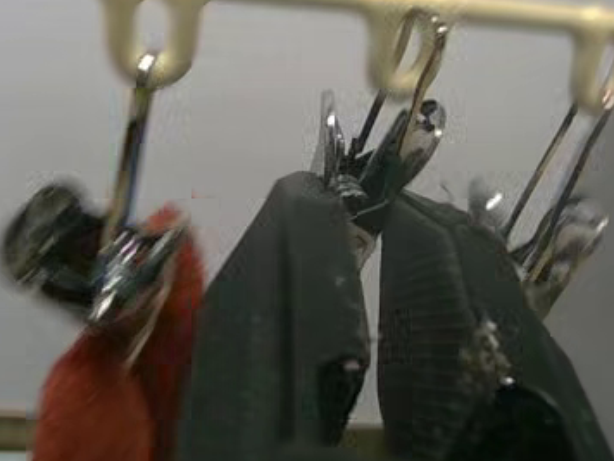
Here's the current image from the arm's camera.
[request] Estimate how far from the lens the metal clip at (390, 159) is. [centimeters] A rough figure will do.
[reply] 12 centimeters
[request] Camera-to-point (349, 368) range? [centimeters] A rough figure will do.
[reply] 7 centimeters
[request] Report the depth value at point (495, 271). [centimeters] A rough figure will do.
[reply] 8 centimeters
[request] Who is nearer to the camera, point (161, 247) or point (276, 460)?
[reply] point (276, 460)
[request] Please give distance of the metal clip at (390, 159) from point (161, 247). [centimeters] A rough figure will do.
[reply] 4 centimeters
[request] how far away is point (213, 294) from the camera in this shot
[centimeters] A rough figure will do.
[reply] 8 centimeters
